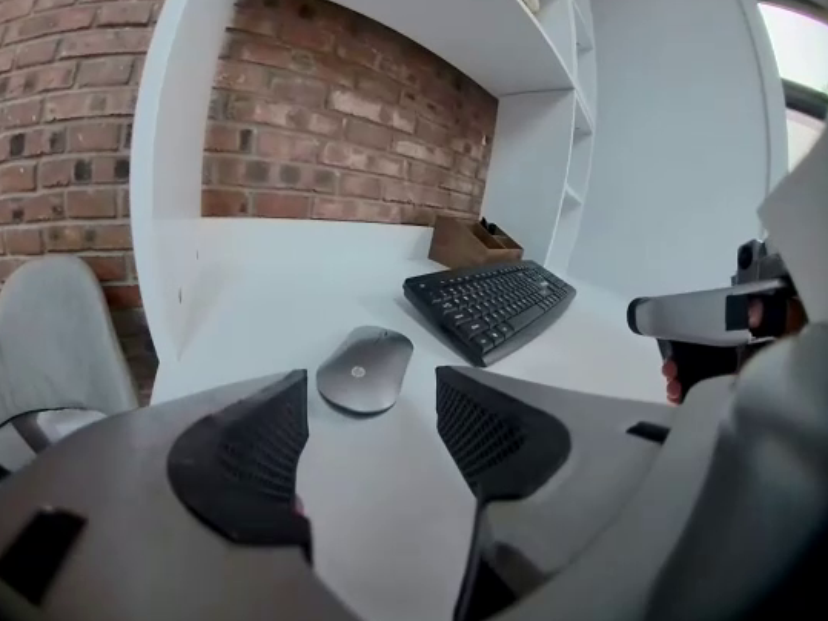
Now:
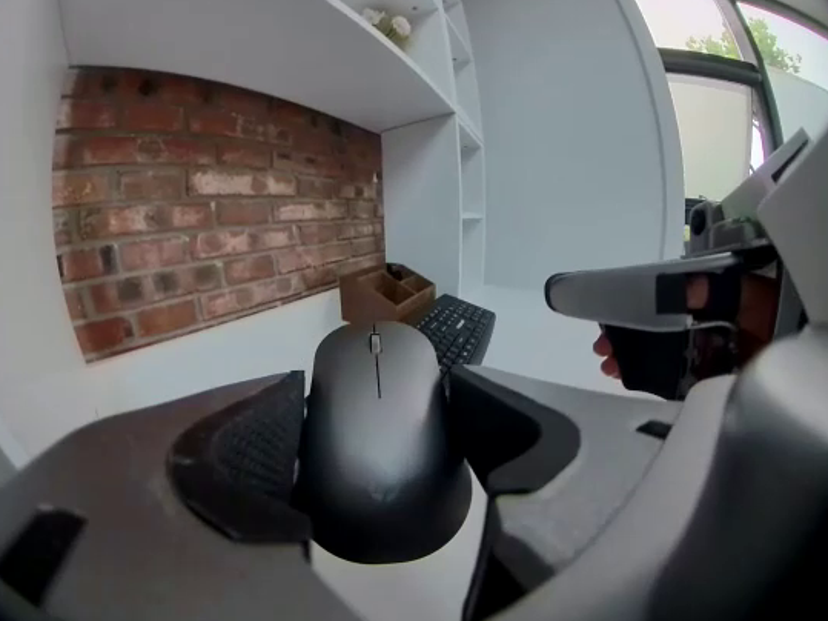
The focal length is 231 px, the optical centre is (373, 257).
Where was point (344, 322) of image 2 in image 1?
[429, 261]
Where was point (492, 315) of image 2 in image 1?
[573, 290]
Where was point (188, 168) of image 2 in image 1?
[330, 85]
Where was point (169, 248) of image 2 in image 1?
[300, 146]
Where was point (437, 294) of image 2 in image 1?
[523, 257]
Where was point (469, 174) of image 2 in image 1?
[577, 155]
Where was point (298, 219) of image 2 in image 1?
[411, 155]
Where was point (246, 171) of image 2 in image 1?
[377, 101]
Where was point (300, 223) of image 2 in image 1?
[411, 160]
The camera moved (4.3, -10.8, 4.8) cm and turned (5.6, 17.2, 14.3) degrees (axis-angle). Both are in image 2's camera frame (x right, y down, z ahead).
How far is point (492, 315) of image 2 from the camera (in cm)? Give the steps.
Same point in image 1: (573, 290)
Lens distortion: too large to triangulate
Depth by eye ≈ 49.6 cm
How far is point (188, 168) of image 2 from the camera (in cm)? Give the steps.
Same point in image 1: (330, 85)
Lens distortion: too large to triangulate
Depth by eye ≈ 33.7 cm
